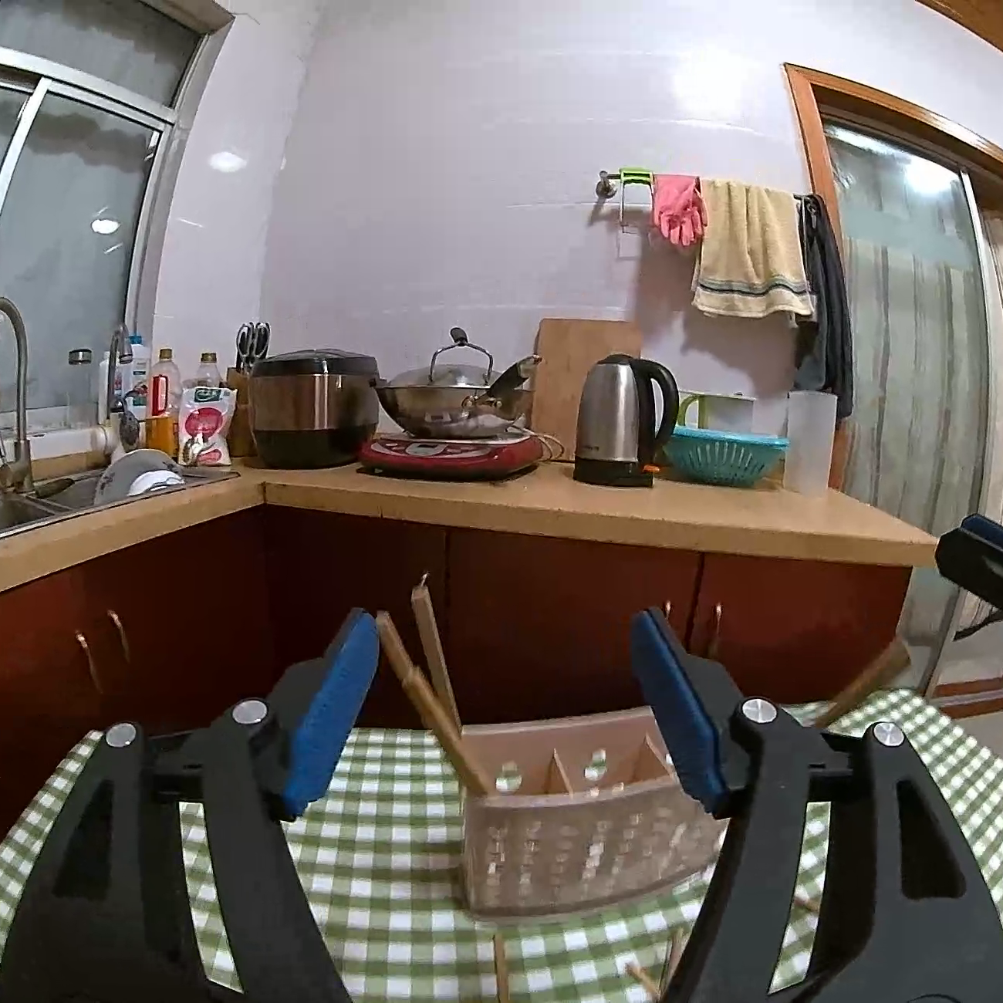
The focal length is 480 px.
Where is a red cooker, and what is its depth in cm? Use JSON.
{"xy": [454, 455], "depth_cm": 79.9}
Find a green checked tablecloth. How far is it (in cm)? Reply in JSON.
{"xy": [384, 865], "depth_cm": 27.1}
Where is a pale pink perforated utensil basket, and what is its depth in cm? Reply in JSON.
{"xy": [585, 826], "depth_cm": 20.7}
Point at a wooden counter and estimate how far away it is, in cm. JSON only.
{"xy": [585, 509], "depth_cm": 64.1}
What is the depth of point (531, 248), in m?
1.125
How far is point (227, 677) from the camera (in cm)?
67.3
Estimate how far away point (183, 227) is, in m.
0.961
